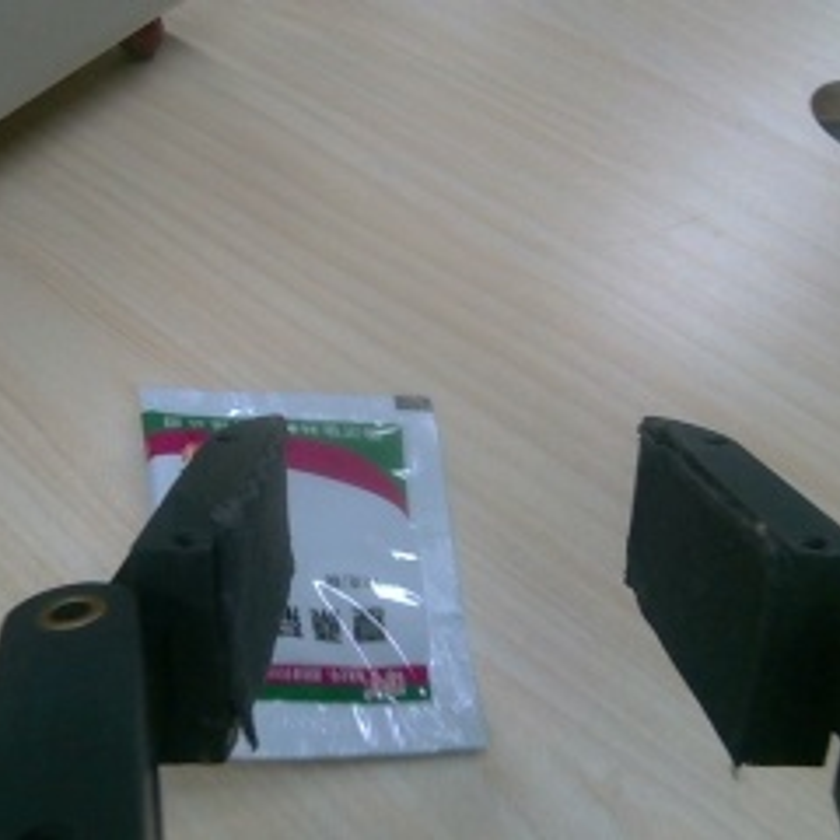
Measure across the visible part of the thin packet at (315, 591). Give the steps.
Actual size: about 8.1 cm
Edge pixels: (283, 392), (342, 759)
Size in pixels = sqrt((342 - 283)^2 + (759 - 392)^2) = 372 px
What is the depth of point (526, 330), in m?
0.208
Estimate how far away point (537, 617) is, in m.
0.164
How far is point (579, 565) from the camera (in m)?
0.172
